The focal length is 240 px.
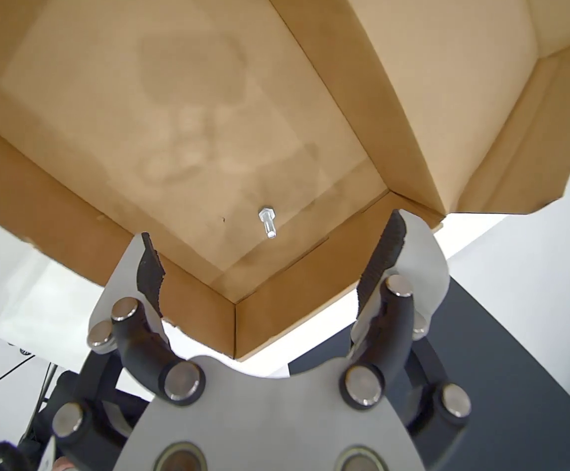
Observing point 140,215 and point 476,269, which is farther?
point 476,269

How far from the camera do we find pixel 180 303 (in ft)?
0.68

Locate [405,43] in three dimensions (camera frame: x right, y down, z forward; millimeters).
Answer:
(62, -100, 115)

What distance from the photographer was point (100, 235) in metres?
0.18

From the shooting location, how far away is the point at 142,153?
6.81 inches

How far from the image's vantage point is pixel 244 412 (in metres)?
0.06

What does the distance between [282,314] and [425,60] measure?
0.21 metres

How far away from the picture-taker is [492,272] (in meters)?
1.44

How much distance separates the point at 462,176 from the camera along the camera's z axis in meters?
0.17

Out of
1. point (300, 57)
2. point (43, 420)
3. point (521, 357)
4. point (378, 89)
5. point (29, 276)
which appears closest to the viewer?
point (378, 89)

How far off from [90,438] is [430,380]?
0.10 m

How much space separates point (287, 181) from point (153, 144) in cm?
10.8

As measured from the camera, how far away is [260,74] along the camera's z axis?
15.9 centimetres

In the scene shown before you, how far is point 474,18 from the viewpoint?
0.14m

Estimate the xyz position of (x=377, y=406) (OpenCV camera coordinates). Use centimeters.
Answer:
(2.1, 4.0, 5.7)

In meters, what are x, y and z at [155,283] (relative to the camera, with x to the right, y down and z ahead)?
(-0.056, 0.021, 0.100)

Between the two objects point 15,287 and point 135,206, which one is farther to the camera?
point 15,287

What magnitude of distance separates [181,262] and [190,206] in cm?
6.1

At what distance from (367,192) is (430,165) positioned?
0.254ft

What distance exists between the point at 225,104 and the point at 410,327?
17.4cm

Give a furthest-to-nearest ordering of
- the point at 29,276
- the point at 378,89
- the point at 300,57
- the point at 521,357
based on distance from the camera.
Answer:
the point at 521,357 > the point at 29,276 > the point at 300,57 > the point at 378,89

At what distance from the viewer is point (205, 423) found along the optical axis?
5.3 cm

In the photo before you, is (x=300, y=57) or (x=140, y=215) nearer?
(x=300, y=57)
